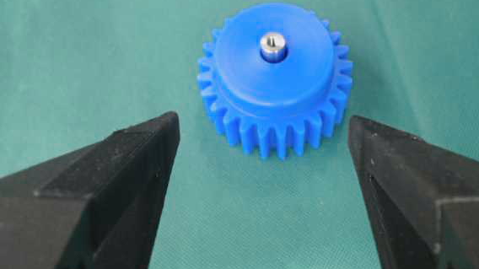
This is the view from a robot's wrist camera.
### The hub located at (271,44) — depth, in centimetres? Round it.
From the viewpoint of this photo, the hub located at (271,44) is 27 cm away.

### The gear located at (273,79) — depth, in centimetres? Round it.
From the viewpoint of this photo, the gear located at (273,79) is 26 cm away.

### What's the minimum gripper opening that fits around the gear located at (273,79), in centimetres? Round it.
The gear located at (273,79) is roughly 8 cm across.

